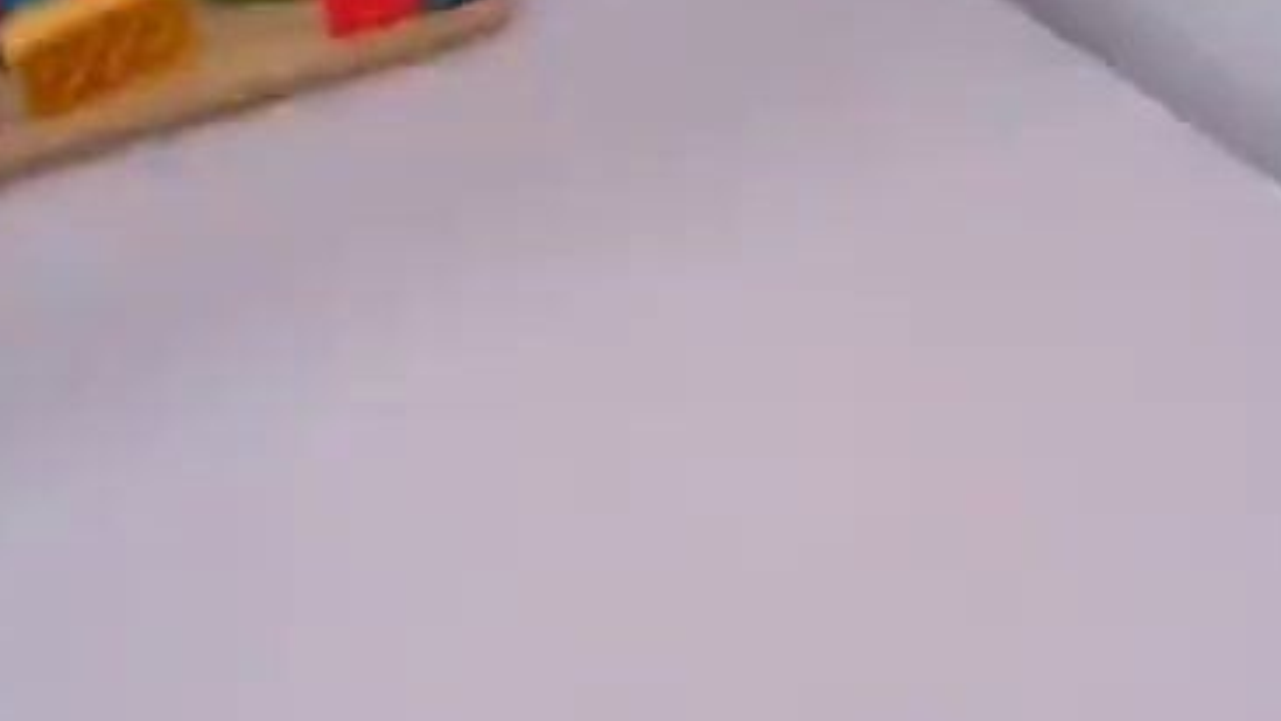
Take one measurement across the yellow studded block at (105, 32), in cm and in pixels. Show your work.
True size: about 6.0 cm
Opposite edges: (15, 68), (188, 0)
Size in the image = sqrt((188 - 15)^2 + (68 - 0)^2) = 186 px
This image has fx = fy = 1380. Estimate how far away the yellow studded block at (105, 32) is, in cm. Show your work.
Depth = focal length * true size / size in the image = 1380 * 6.0 / 186 = 44.5 cm
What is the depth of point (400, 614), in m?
0.32
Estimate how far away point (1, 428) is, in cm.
36.0
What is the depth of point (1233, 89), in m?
0.48
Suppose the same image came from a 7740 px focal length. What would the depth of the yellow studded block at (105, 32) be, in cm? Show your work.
Depth = focal length * true size / size in the image = 7740 * 6.0 / 186 = 249.7 cm
